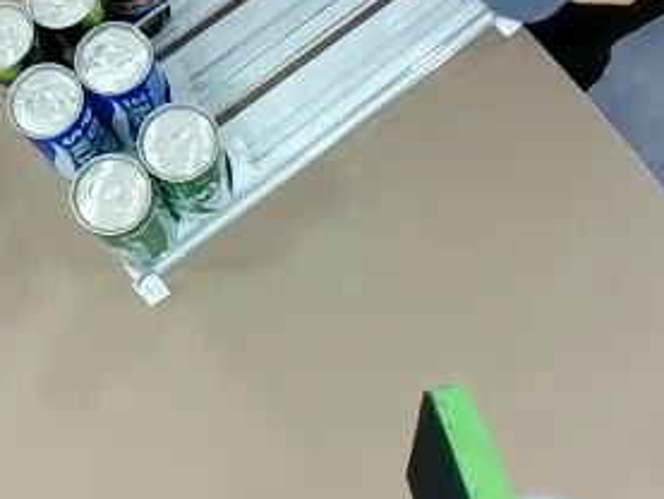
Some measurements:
[request] How far is it from the spot at [1, 29] over to the spot at [358, 190]? (Unit: mm)
[reply] 296 millimeters
[request] Depth estimate for the spot at [1, 29], please. (Unit: mm)
[reply] 554 millimeters
[request] Is the camera more than 1500 millimeters away from the spot at [358, 190]? True or false?
[reply] false
[request] What distance separates the spot at [49, 37] from the camera? (Unit: mm)
[reply] 588 millimeters
